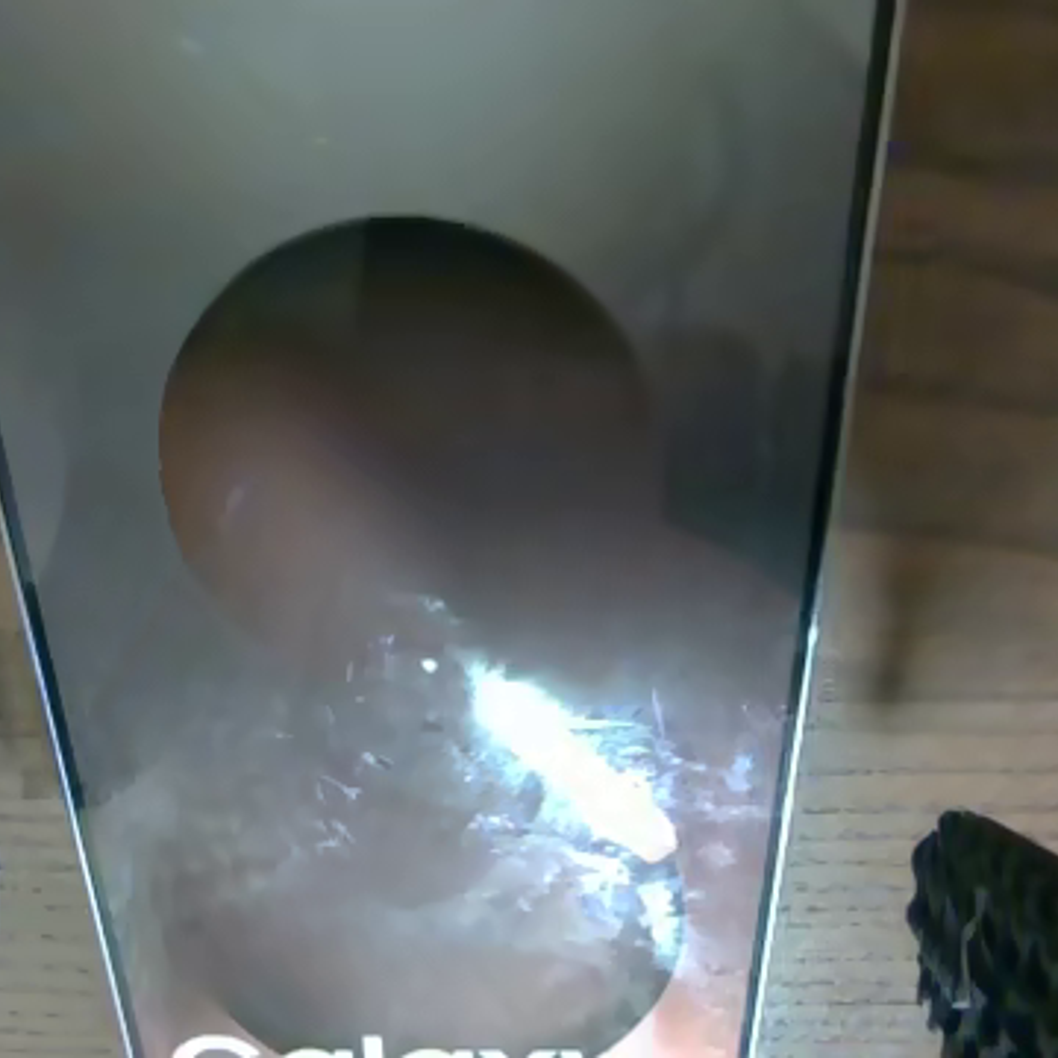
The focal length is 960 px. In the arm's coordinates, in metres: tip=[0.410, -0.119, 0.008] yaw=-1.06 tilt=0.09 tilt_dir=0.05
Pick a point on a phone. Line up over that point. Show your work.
Phone: at (407, 530)
Where the gripper would land: (459, 810)
Error right in the image ≈ -0.005 m
Error up in the image ≈ 0.032 m
Image right, in the arm's axes = (cos(yaw), sin(yaw)) = (cos(-1.06), sin(-1.06)) = (0.489, -0.872)
Image up, in the arm's axes = (-sin(yaw), cos(yaw)) = (0.872, 0.489)
Move = error right × image right + error up × image up = -0.005 × (0.489, -0.872) + 0.032 × (0.872, 0.489) = (0.025, 0.020) m
Goal = tip + move = (0.410, -0.119) + (0.025, 0.020) = (0.435, -0.099) m
Distance to move = √(0.025² + 0.020²) = 0.032 m
Already lined up (within 0.02 m)? 0.032 ≥ 0.02, so no
